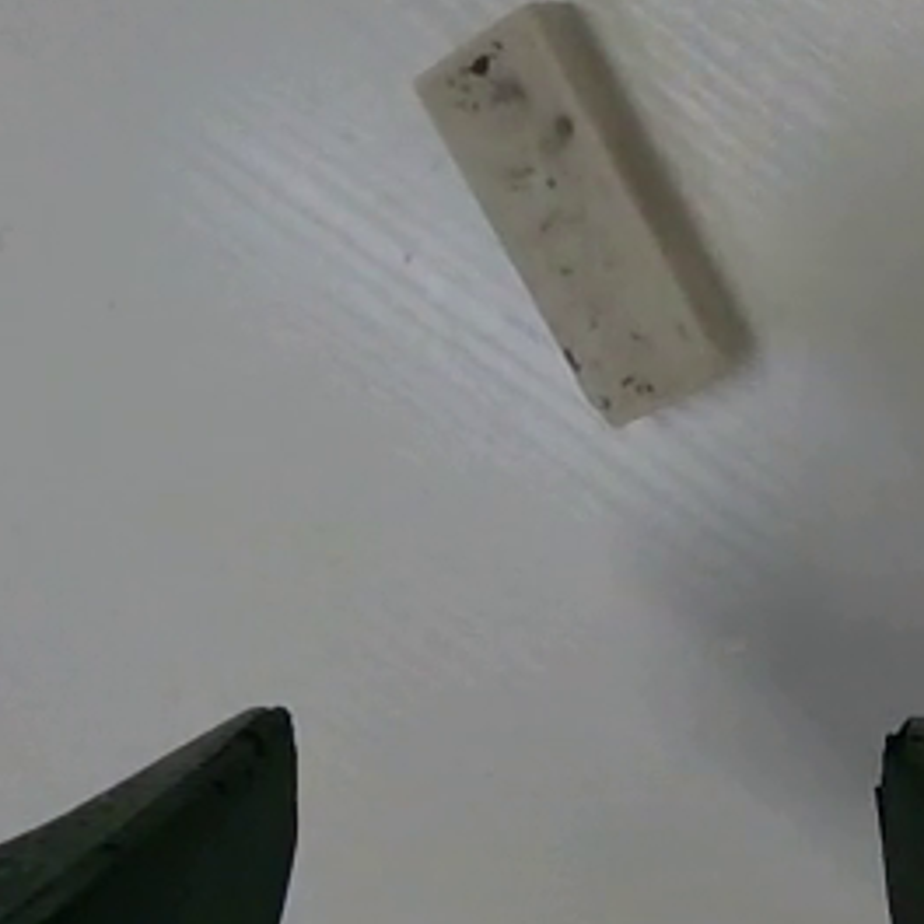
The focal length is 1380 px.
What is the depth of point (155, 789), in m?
0.117
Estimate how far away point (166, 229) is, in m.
0.217
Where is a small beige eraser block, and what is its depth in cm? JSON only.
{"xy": [579, 208], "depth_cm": 18.1}
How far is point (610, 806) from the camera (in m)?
0.236
